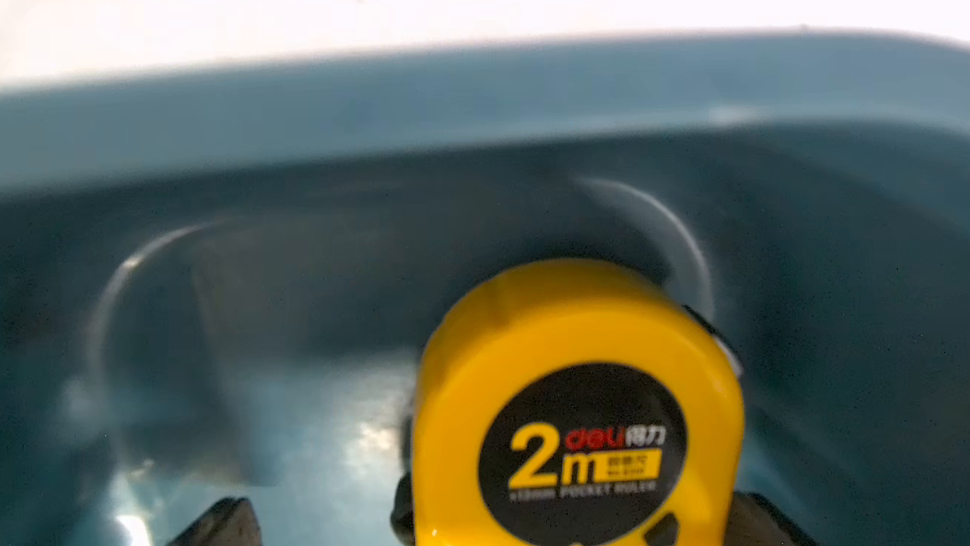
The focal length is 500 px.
Q1. How far do the arm's fingertips sit from the smaller yellow tape measure at pixel (x=579, y=406), in millimetres? No need to be exact.
A1. 34 mm.

